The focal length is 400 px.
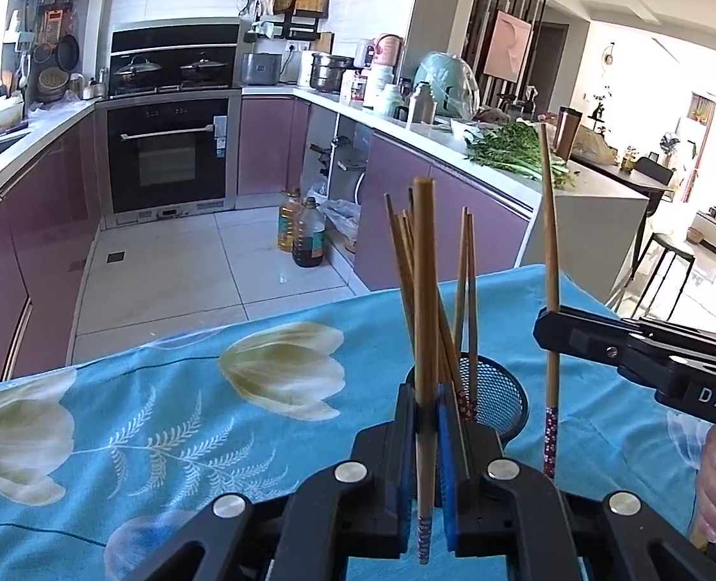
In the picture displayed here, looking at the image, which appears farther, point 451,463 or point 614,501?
point 451,463

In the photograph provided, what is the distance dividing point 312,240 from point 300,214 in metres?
0.150

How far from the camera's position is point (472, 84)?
5.352ft

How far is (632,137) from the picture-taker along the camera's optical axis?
3999 mm

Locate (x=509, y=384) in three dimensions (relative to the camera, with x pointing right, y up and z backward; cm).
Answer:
(11.3, -7.2, -27.6)

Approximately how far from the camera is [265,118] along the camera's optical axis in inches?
86.63

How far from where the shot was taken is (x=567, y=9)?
3094 mm

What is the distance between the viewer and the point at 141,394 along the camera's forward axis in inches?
12.54

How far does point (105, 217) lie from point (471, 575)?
8.275ft

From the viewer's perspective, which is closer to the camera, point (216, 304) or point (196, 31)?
point (216, 304)

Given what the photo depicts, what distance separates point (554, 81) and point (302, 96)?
321.8 cm

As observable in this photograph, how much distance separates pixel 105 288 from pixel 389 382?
5.849 feet

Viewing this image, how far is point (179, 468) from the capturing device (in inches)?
10.95

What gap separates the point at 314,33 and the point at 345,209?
162.6cm

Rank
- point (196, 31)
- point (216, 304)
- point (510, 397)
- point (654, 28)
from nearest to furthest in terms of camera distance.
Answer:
point (510, 397) → point (216, 304) → point (196, 31) → point (654, 28)

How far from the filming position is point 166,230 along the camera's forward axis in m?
2.143

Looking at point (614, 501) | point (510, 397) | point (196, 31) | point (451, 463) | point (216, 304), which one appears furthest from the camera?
point (196, 31)

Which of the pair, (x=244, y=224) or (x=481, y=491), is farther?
(x=244, y=224)

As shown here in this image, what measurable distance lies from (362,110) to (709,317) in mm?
3276

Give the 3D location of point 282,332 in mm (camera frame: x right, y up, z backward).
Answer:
(-80, -44, -411)

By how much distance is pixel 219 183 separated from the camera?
7.582 feet

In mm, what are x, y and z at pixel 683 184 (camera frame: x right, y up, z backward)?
(4580, 1580, -4070)

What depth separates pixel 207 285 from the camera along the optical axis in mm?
1761
